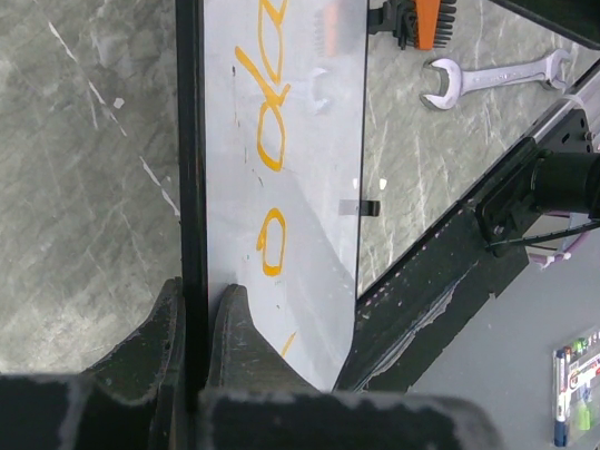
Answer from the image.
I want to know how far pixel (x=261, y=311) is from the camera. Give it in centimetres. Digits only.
17.7
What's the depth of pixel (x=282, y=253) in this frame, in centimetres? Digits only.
19.3
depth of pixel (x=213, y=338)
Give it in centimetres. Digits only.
9.7
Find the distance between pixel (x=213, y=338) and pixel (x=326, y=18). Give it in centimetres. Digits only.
17.5
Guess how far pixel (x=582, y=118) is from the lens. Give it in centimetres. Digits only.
60.4
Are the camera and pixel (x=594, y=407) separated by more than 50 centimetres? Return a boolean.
True
